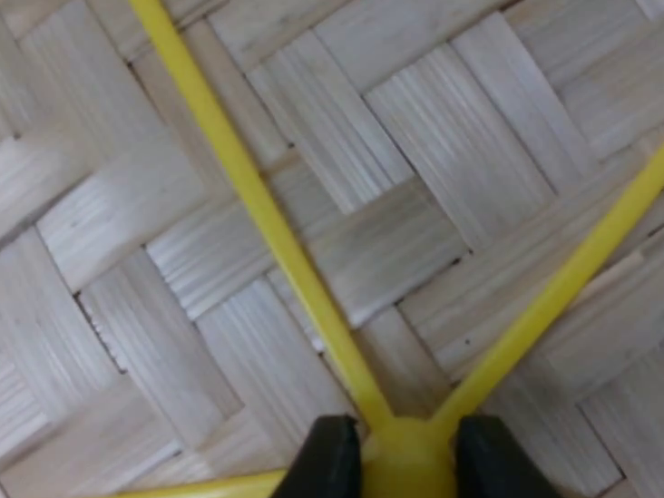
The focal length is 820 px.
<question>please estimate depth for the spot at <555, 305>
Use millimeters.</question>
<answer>I'd estimate 124 millimeters.</answer>
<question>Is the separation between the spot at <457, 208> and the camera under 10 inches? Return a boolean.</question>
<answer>true</answer>
